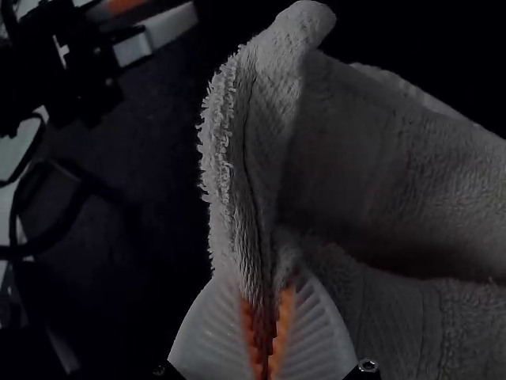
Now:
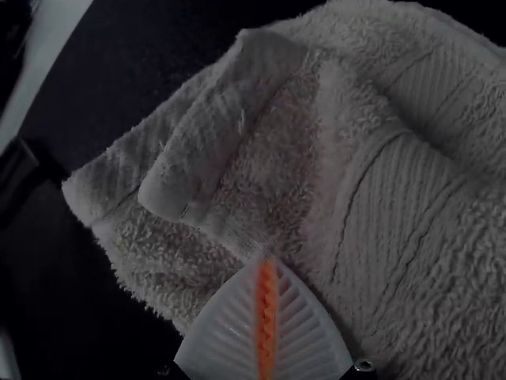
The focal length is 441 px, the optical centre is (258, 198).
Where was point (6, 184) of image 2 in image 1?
[32, 199]
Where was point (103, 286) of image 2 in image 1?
[167, 268]
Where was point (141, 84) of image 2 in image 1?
[173, 114]
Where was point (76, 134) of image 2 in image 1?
[112, 154]
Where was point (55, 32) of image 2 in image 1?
hidden
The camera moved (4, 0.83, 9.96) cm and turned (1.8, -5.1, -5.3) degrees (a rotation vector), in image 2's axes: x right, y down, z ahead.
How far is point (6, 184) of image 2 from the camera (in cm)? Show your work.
Same point in image 1: (32, 199)
Lens distortion: too large to triangulate
Depth by eye ≈ 41.2 cm
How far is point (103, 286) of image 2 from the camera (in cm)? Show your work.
Same point in image 1: (167, 268)
Lens distortion: too large to triangulate
Depth by eye ≈ 21.8 cm
